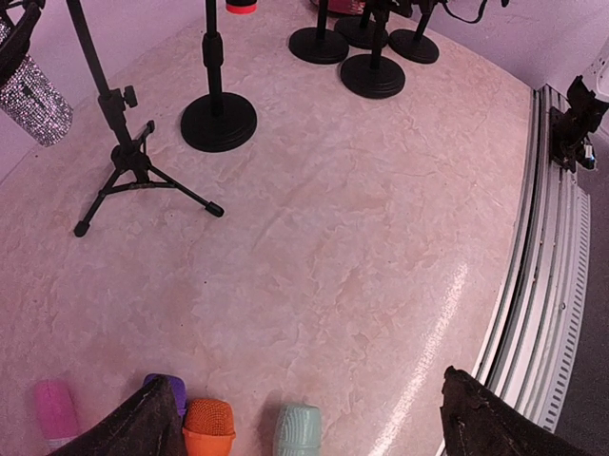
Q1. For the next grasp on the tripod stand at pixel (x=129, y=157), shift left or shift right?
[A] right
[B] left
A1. B

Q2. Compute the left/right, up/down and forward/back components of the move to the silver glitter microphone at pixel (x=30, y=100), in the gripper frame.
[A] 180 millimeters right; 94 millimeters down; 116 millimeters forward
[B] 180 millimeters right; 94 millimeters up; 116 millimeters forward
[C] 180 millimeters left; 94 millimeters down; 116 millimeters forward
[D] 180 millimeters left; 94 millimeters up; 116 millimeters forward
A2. D

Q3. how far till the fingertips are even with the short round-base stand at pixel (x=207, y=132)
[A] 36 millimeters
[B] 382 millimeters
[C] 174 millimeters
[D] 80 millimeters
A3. B

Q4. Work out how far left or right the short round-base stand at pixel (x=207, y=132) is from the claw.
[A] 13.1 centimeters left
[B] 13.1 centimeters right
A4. A

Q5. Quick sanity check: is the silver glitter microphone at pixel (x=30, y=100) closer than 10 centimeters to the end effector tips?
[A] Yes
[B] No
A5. B

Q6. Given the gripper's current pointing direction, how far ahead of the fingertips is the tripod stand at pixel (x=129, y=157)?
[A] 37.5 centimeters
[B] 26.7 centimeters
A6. B

